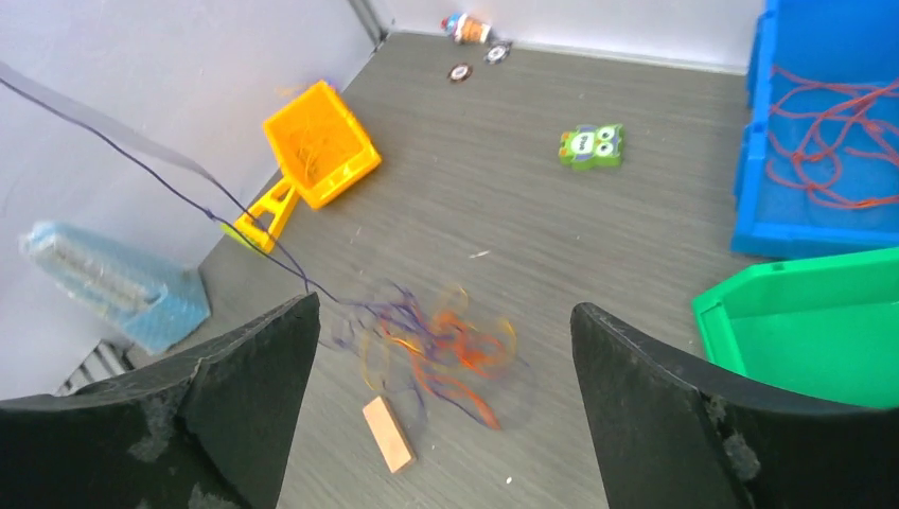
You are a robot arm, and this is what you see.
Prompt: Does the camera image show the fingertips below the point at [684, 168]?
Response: yes

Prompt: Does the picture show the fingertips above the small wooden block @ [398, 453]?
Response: yes

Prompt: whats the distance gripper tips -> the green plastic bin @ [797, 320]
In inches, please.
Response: 14.9

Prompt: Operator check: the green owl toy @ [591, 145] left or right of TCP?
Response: right

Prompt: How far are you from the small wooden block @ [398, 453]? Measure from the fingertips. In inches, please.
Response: 13.6

